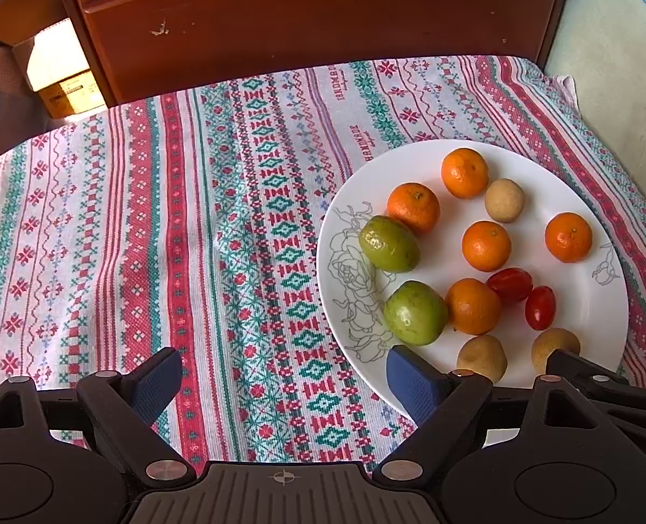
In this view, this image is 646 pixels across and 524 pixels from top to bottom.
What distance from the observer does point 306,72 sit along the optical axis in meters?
0.310

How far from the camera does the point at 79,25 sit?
0.798ft

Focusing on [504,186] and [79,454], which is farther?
[504,186]

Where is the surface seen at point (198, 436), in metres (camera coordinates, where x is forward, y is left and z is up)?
(0.184, 0.062, -0.090)

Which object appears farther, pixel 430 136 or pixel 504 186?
pixel 430 136

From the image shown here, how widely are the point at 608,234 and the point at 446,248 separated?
5.45 inches

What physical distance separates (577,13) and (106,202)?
18.45 inches

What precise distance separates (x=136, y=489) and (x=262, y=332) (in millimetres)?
155

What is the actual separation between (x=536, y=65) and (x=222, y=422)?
1.416 feet

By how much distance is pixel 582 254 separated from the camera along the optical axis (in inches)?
8.55

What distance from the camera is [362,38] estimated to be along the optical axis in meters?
0.311

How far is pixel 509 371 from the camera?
0.197 m

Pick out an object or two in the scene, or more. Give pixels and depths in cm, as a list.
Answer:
- green fruits (413, 313): 18.9 cm
- dark wooden cabinet (311, 3): 27.3 cm
- plate (597, 315): 20.7 cm

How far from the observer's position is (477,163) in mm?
238

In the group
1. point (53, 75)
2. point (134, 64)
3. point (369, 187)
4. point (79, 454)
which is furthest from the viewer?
point (53, 75)

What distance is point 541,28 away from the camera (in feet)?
1.038

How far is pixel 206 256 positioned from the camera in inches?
9.29

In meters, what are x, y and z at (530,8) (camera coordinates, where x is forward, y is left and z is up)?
(0.294, -0.208, 0.242)
